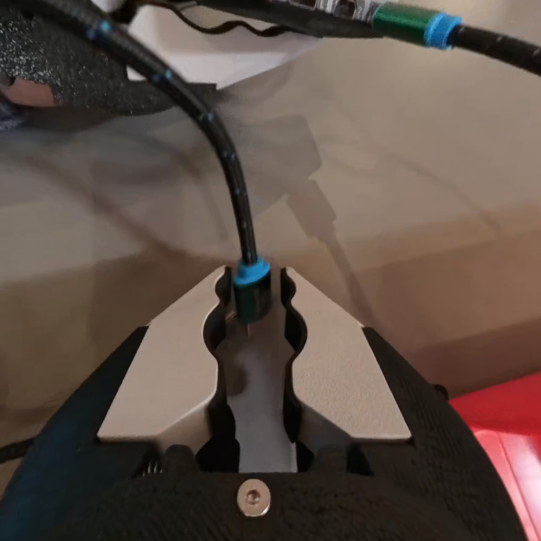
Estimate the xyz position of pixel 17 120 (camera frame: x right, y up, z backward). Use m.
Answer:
(-0.138, 0.080, -0.160)

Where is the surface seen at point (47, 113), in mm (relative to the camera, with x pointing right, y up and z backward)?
(-136, 94, -181)

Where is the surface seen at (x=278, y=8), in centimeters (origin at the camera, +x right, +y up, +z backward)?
(0.2, 8.9, -11.0)

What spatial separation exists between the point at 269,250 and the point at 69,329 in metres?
0.116

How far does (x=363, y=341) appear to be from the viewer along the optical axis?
8.9 cm

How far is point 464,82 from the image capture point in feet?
0.761

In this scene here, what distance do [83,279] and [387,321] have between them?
0.561ft

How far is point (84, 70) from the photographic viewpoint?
0.412 feet

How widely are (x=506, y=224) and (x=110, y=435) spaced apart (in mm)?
242

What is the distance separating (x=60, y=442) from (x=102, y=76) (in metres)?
0.142

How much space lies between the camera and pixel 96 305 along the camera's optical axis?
0.150 metres

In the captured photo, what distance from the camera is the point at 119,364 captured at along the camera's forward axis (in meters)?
0.077

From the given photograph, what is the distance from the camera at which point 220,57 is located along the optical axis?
0.144 m

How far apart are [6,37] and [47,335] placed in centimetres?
12.4

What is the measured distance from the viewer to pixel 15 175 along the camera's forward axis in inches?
6.53

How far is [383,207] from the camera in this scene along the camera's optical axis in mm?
192

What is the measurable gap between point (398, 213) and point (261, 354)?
4.85 inches

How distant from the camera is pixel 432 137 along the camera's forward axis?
213 millimetres
